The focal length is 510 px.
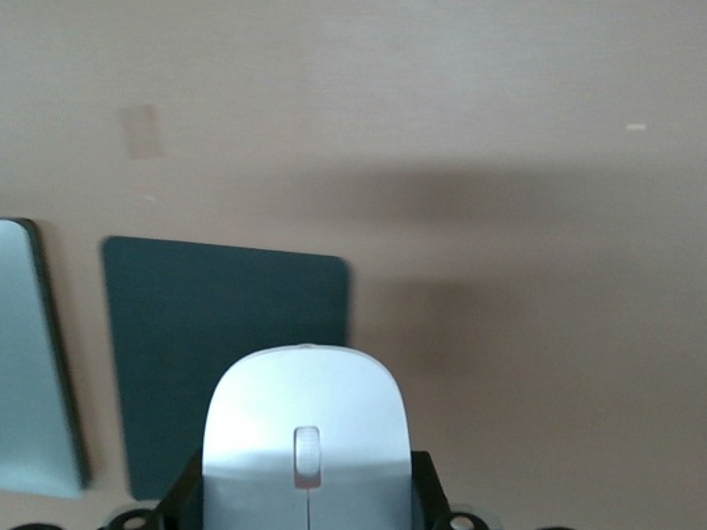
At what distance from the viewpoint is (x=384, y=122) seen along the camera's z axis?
0.27 meters

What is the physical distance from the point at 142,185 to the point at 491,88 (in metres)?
0.21

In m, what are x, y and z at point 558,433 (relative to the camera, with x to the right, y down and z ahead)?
(0.124, 0.103, 0.307)

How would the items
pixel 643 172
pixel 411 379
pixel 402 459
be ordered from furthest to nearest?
pixel 411 379
pixel 643 172
pixel 402 459

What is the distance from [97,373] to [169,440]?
69 millimetres

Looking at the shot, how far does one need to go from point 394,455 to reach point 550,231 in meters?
0.17

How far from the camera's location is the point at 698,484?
0.30m

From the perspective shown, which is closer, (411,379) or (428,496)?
(428,496)

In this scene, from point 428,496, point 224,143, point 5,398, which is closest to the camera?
point 428,496

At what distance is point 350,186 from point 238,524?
188 millimetres

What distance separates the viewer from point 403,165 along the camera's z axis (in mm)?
277

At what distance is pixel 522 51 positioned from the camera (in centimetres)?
25.3

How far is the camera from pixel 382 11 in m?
0.26

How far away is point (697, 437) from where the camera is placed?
0.29 meters

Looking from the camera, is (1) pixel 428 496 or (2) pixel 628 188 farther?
(2) pixel 628 188

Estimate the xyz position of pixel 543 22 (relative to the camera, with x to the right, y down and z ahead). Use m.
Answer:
(0.091, -0.116, 0.248)

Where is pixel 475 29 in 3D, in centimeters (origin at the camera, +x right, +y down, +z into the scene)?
(6.0, -11.5, 25.3)

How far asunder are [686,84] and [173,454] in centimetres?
38.1

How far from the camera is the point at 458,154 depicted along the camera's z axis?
27.1 cm

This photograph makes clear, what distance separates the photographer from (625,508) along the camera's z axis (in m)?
0.31

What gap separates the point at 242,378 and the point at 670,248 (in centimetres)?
23.6

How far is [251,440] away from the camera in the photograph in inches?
5.65
